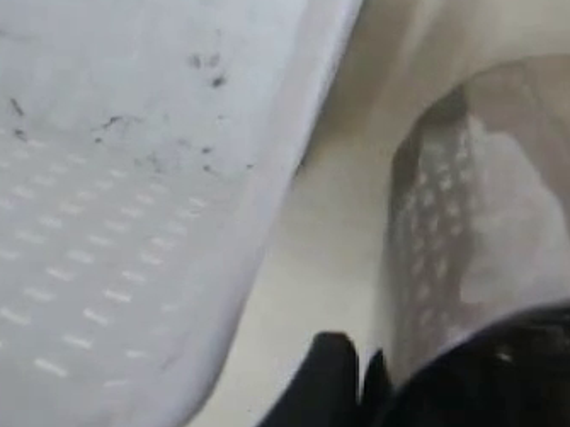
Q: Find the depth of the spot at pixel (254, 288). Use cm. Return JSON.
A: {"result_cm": 20.0}
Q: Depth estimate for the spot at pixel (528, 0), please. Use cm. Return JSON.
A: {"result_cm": 16.9}
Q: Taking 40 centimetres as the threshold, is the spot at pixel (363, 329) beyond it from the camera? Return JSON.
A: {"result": false}
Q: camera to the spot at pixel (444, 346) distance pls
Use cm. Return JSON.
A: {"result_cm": 9.9}
